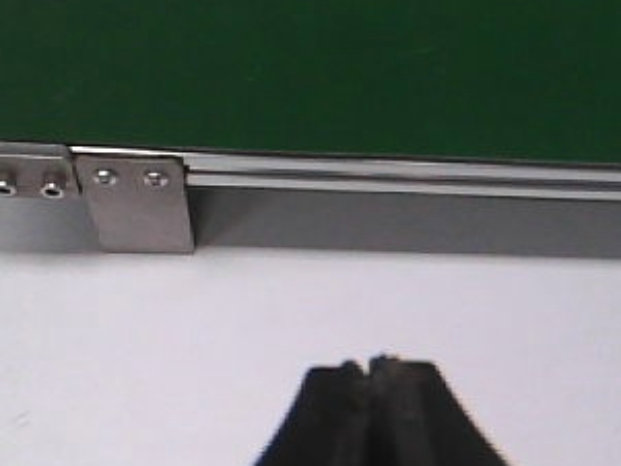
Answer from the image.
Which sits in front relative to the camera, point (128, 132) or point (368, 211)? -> point (128, 132)
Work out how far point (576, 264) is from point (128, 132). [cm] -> around 17.6 cm
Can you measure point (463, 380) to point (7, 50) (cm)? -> around 19.1 cm
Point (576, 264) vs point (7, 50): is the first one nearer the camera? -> no
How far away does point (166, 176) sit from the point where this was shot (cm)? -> around 32.6 cm
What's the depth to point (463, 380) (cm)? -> around 36.1 cm
